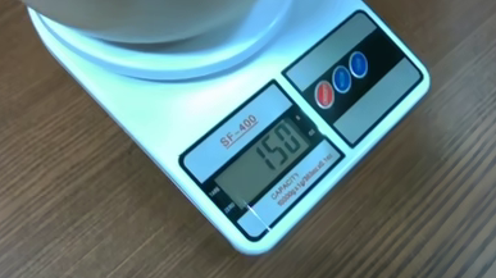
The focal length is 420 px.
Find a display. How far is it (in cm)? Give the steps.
Position in the image: (281, 147)
Endpoints: (228, 195), (298, 130)
Apparent size = sqrt((298 - 228)^2 + (195 - 130)^2) = 96 px
True size: about 5.0 cm
Distance = focal length * true size / apparent size = 420 * 5.0 / 96 = 21.9 cm
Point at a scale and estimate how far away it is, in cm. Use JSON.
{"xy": [258, 105], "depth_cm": 21.4}
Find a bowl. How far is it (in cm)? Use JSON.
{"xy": [163, 4], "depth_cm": 14.8}
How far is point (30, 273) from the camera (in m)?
0.197
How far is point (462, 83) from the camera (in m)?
0.263
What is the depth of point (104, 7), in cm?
14.5
